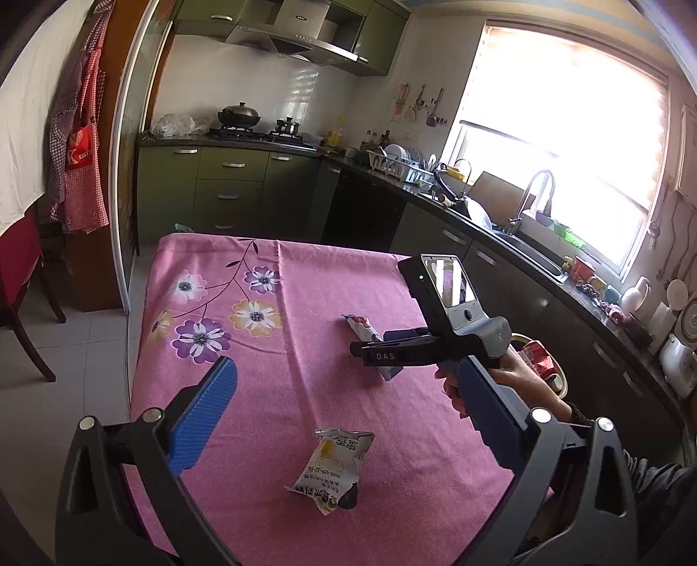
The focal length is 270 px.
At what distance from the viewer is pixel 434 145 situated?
1.679 metres

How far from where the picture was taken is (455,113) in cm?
150.1

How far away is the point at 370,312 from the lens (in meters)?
0.435

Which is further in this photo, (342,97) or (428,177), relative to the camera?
(342,97)

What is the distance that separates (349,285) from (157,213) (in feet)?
5.141

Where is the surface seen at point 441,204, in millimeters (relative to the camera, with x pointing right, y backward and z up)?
(462, -1195, 388)

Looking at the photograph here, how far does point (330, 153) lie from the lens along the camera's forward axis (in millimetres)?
1964

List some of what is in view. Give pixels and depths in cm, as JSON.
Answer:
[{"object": "crumpled white-and-yellow snack wrapper", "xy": [333, 468], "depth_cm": 17.4}]

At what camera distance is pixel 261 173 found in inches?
64.80

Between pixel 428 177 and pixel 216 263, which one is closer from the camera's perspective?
pixel 216 263

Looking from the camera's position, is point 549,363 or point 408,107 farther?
point 408,107

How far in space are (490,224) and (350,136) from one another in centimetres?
154.9

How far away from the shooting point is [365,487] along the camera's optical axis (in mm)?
194

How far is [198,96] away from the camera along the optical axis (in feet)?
4.644

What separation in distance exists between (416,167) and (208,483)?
69.46 inches

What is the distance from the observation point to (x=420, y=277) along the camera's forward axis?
242 mm

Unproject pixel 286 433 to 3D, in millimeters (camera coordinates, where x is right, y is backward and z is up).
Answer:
(-57, -225, -142)

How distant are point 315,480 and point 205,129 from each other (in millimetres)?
2141
